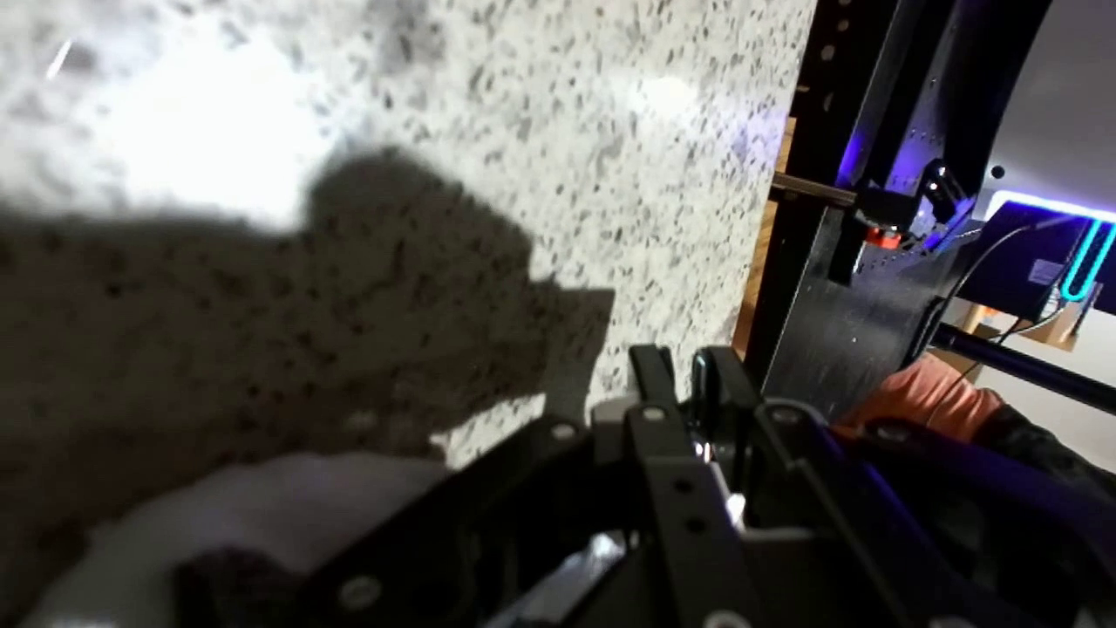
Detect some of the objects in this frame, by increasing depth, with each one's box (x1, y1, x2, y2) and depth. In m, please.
- white cloth: [20, 454, 623, 628], 0.111 m
- orange cloth: [841, 353, 1004, 442], 1.298 m

